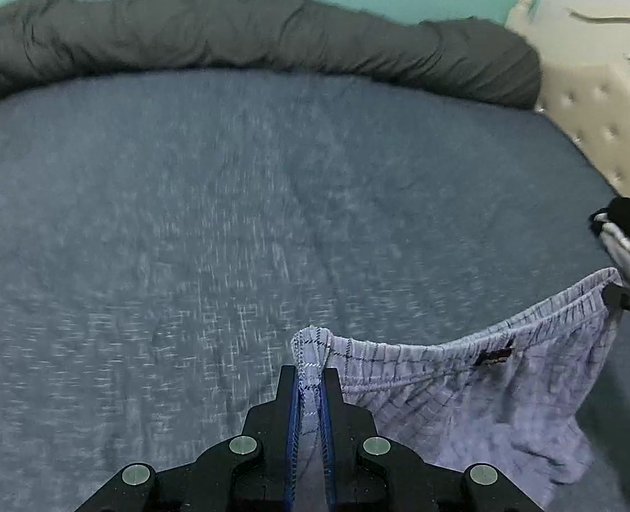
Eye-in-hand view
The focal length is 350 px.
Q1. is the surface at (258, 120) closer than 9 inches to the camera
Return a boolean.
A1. false

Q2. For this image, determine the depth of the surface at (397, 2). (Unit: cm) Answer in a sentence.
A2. The surface at (397, 2) sits 82.6 centimeters from the camera.

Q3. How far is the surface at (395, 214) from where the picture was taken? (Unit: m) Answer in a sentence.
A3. In camera coordinates, the surface at (395, 214) has a depth of 0.417 meters.

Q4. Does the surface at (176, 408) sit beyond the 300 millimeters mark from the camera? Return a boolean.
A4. false

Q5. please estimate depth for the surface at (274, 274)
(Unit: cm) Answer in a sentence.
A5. Along the camera's viewing axis, the surface at (274, 274) is 31.4 centimeters out.

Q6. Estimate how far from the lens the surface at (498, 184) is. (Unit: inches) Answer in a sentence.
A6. The distance between the lens and the surface at (498, 184) is 21.6 inches.

